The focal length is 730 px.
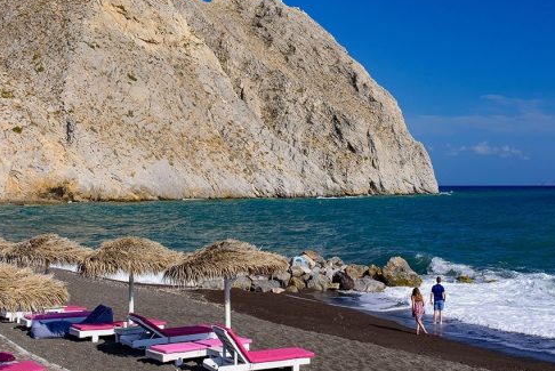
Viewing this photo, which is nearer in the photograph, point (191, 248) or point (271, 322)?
point (271, 322)

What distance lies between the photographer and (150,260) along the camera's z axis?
571 inches

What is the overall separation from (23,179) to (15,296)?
6210cm

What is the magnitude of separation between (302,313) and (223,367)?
30.9ft

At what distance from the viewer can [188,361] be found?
1356 centimetres

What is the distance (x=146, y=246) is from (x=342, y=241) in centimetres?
3201

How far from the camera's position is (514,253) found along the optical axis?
138 ft

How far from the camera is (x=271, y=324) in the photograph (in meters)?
18.2

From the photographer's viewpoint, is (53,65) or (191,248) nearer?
(191,248)

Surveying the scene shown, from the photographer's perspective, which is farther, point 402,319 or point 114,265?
point 402,319

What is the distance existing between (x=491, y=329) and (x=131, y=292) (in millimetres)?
9883

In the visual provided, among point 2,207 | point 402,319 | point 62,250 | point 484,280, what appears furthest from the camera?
point 2,207

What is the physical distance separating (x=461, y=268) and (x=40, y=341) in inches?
936

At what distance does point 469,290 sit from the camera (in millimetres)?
27517

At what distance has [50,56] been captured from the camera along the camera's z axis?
78.8 metres

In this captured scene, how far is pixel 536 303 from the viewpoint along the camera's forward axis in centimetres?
2460

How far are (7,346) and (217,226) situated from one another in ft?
121

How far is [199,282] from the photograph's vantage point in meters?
13.8

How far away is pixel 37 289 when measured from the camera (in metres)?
10.4

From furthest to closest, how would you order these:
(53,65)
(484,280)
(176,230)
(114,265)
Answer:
(53,65) → (176,230) → (484,280) → (114,265)

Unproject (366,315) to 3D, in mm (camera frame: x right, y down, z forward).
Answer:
(2616, 3834, 21747)

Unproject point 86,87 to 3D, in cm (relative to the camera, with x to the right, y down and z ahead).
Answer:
(-2083, -1070, 7923)

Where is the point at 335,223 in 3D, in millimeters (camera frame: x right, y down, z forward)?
(4727, 3071, 59928)
